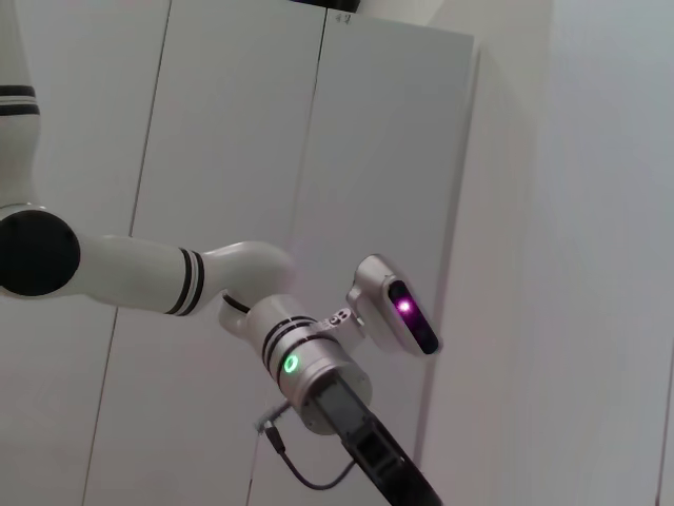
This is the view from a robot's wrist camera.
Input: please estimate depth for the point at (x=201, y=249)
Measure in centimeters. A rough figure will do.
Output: 145 cm.
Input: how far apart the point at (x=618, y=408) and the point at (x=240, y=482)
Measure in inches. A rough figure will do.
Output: 37 in.
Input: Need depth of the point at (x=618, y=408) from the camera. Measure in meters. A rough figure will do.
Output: 0.75 m.
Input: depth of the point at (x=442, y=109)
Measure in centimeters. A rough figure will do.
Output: 149 cm.
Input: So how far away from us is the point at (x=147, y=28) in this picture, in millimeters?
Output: 1443 mm.
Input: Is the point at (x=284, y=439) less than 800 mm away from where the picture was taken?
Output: No.
